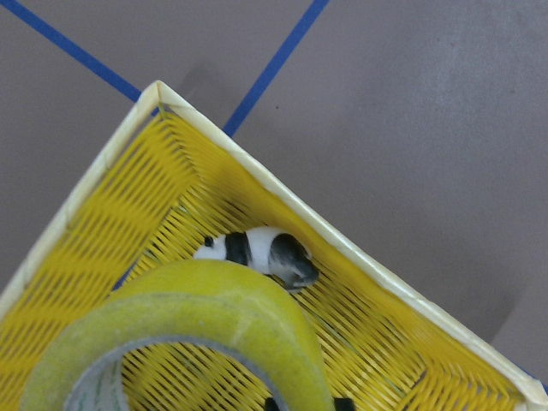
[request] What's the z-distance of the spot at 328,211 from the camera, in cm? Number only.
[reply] 30.0
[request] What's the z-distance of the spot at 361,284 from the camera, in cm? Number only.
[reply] 25.8
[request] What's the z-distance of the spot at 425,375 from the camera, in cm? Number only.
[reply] 27.3
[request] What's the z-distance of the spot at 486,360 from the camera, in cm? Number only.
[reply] 21.6
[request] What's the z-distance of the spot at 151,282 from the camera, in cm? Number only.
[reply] 12.1
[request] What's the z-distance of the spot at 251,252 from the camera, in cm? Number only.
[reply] 26.7
